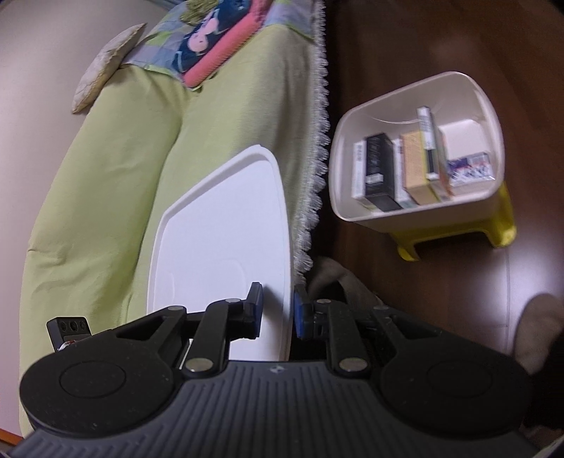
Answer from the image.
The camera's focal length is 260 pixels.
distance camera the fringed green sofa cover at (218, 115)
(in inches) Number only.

24.5

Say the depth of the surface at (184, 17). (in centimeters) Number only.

105.2

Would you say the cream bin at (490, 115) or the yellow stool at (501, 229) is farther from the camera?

yellow stool

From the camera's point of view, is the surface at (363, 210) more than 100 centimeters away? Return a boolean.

false

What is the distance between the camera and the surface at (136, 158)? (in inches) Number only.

35.2

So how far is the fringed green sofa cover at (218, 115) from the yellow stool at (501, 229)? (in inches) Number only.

27.0

